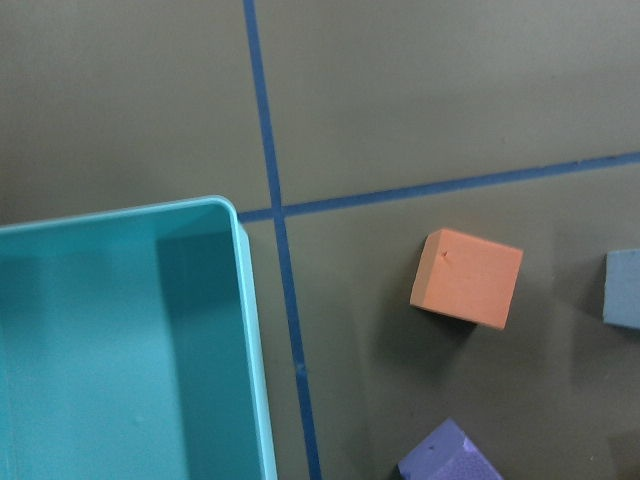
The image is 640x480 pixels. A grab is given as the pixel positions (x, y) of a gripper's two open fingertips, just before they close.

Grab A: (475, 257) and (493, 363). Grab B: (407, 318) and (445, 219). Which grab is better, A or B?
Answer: B

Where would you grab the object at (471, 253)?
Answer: [[452, 327], [467, 229]]

